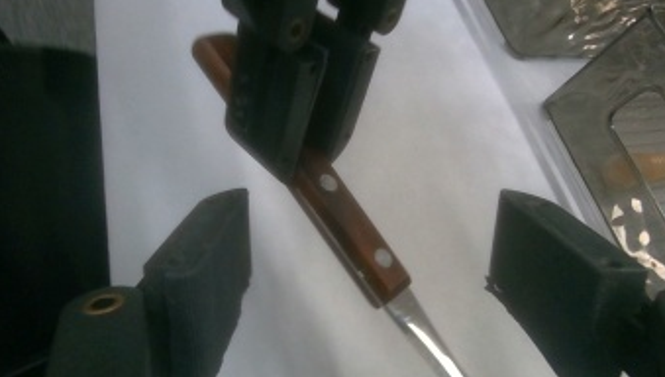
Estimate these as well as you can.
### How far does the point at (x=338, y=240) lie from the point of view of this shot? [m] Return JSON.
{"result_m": 0.115}

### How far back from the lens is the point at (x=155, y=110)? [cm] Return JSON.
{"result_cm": 18.2}

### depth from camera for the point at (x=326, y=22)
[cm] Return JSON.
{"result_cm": 11.4}

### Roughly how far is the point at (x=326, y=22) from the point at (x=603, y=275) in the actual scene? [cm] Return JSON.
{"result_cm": 8.7}

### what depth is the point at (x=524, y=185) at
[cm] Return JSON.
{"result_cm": 23.3}

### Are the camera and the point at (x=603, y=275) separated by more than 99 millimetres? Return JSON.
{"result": false}

